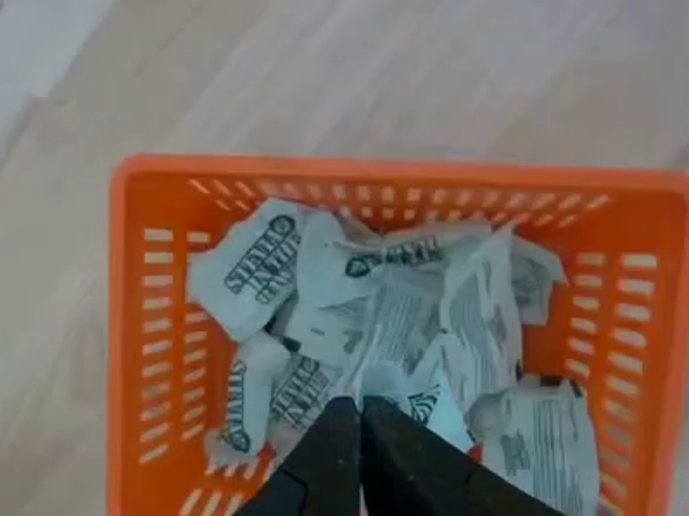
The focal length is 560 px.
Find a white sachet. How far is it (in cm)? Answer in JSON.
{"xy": [240, 275], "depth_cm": 18.6}
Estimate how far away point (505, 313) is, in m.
0.171
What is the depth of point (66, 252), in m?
0.219
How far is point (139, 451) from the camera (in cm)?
17.0
